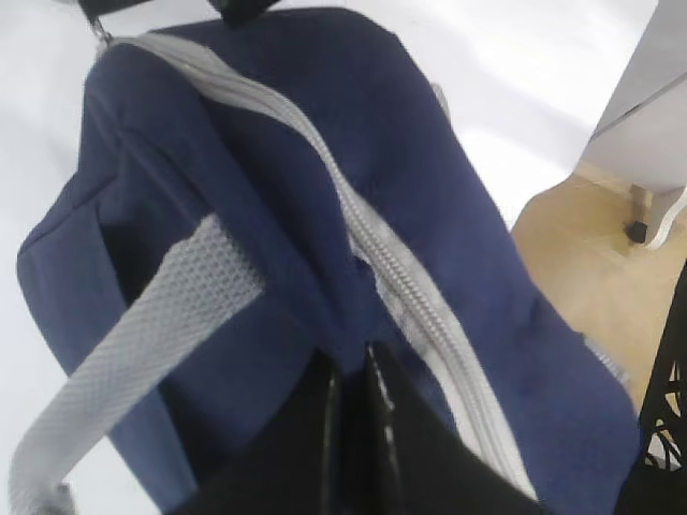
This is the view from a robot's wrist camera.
1. Is the surface at (69, 148) nearer the camera than the surface at (564, 93), or is it the reverse?
The surface at (69, 148)
2. Is the surface at (558, 88) nearer the camera than the surface at (136, 18), or is it the reverse?
The surface at (136, 18)
3. Is the surface at (509, 206) nearer the camera than the surface at (389, 391), or is it the reverse?
The surface at (389, 391)
4. Depth estimate for the surface at (472, 488), please. Round it.
Around 7 centimeters
5. What distance separates the surface at (472, 488) from the surface at (136, 18)? Round it.
Around 42 centimeters
